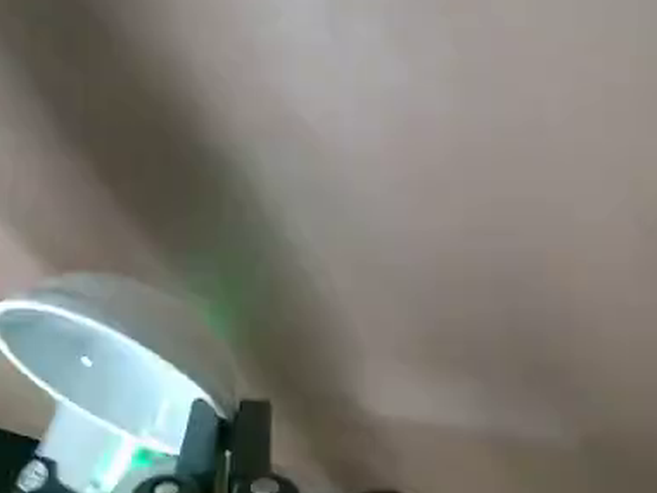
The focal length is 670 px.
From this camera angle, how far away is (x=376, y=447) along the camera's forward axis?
64.4 cm

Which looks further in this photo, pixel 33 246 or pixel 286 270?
pixel 33 246

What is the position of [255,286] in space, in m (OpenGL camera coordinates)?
(-0.056, -0.029, -0.505)

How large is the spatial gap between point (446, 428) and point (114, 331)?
0.466 meters

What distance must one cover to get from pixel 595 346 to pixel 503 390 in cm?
9.1

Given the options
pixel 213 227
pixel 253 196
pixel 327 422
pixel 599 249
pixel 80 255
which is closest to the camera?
pixel 599 249

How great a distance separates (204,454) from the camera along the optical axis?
0.123 meters

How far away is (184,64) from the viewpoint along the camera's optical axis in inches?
14.05

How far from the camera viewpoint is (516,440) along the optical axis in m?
0.540

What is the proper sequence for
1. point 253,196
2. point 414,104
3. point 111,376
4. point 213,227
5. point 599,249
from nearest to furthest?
point 111,376 → point 414,104 → point 599,249 → point 253,196 → point 213,227

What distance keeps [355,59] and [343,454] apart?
0.475 metres

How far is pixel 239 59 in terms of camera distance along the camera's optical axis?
0.342 metres

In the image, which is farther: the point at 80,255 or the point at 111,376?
the point at 80,255

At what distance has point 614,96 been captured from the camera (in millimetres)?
288

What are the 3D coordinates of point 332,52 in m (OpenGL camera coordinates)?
(0.002, 0.093, -0.318)

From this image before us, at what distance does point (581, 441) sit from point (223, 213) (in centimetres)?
30.5

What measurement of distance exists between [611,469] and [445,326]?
0.599 feet

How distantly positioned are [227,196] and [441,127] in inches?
6.33

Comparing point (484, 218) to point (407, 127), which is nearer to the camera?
point (407, 127)

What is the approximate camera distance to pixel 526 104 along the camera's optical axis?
0.305 metres

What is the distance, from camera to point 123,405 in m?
0.191

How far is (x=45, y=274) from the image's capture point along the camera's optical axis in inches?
24.57

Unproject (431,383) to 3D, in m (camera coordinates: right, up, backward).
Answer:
(0.076, -0.102, -0.521)
